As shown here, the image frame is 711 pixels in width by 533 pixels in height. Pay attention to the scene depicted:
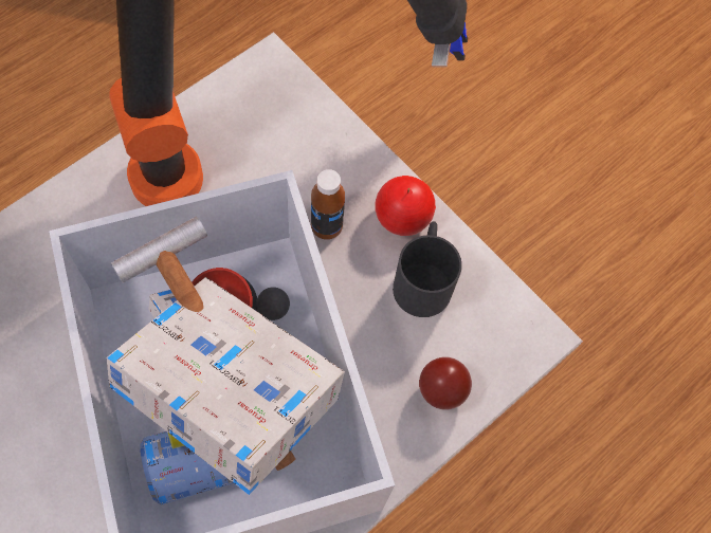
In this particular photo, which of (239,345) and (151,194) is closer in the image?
(239,345)

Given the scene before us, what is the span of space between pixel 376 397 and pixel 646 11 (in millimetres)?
1684

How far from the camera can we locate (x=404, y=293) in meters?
1.170

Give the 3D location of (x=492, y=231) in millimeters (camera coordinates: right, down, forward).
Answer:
(323, -84, 2124)

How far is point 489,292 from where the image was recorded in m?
1.234

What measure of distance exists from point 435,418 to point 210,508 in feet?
1.004

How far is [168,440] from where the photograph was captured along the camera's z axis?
105.0cm

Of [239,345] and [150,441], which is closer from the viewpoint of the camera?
[239,345]

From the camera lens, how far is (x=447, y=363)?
1125 mm

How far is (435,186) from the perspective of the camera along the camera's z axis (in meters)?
2.166

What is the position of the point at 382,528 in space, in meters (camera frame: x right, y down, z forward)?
(0.055, 0.536, 1.837)

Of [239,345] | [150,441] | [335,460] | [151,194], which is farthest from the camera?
[151,194]

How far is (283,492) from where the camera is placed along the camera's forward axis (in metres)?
1.108

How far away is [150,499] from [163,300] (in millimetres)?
245

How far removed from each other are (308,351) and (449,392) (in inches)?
8.47

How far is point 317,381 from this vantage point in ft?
3.172

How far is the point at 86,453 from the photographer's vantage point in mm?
1118
